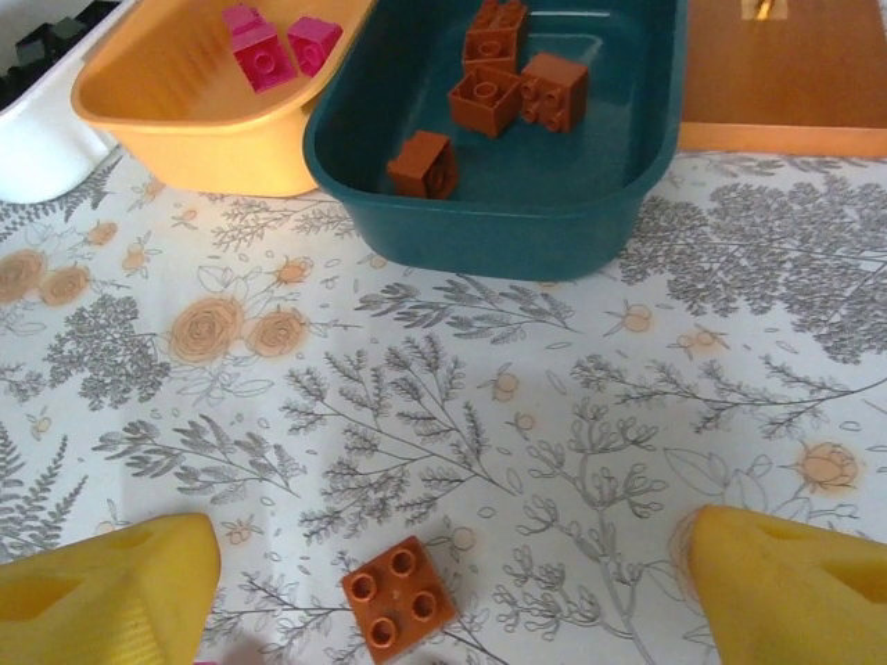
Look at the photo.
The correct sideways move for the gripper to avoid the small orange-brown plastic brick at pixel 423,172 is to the right.
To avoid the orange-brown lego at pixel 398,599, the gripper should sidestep right.
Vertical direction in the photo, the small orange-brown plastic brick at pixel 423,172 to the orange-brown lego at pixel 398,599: down.
